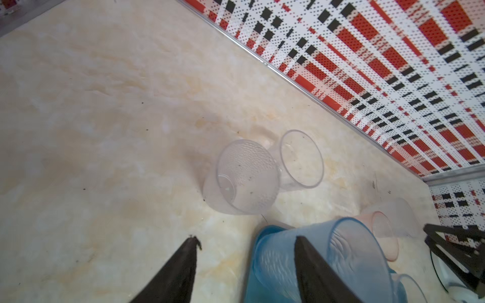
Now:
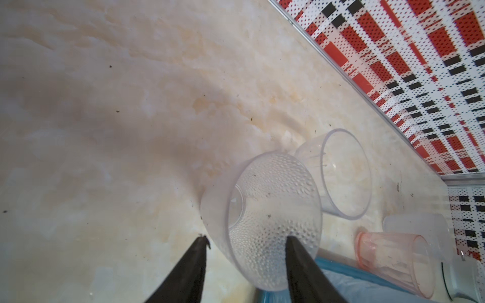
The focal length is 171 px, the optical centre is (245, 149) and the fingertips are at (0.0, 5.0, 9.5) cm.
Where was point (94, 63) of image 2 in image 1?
[133, 101]
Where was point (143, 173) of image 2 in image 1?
[163, 168]
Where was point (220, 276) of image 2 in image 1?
[219, 242]
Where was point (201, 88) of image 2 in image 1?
[200, 113]
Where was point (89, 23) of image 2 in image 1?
[130, 78]
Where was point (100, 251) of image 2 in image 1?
[137, 218]
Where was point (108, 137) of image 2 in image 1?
[142, 146]
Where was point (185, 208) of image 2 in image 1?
[192, 193]
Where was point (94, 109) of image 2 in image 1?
[133, 129]
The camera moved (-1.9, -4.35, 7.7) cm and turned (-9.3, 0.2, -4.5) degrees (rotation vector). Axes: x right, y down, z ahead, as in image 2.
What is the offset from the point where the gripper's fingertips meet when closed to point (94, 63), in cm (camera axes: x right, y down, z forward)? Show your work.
In image 1: (133, 101)
Lens distortion: small
Corrected for the turn = (133, 101) rotated by (9.3, -0.2, 4.5) degrees = (130, 60)
Disparity in x = 130 − 94 = 36 px
Pixels from centre = 130 − 245 = -115 px
Depth = (focal length × move right − pixels from centre × move ahead) ÷ disparity = (171 × (-1.9) − (-115) × 7.7) ÷ 36 = (-324.9 − (-885.5)) ÷ 36 = 560.6 ÷ 36 = 15.6 cm
Right of the camera ≈ -13.8 cm
Down from the camera ≈ -7.4 cm
Offset = (right, down, depth) − fingertips = (-13.8, -7.4, 15.6) − (0.0, 5.0, 9.5) = (-13.8, -12.4, 6.1) cm
Between the fingers? no
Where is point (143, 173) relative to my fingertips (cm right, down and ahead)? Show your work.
In image 1: (163, 168)
Lens distortion: small
Corrected for the turn = (163, 168) rotated by (9.3, -0.2, 4.5) degrees = (162, 134)
Disparity in y = 134 − 173 = -39 px
Pixels from centre = 134 − 149 = -15 px
Depth = (focal length × move down − pixels from centre × move ahead) ÷ disparity = (171 × (-4.35) − (-15) × 7.7) ÷ (-39) = (-743.85 − (-115.5)) ÷ (-39) = -628.35 ÷ (-39) = 16.1 cm
Right of the camera ≈ -9.6 cm
Down from the camera ≈ 2.1 cm
Offset = (right, down, depth) − fingertips = (-9.6, 2.1, 16.1) − (0.0, 5.0, 9.5) = (-9.6, -2.9, 6.6) cm
Between the fingers? no
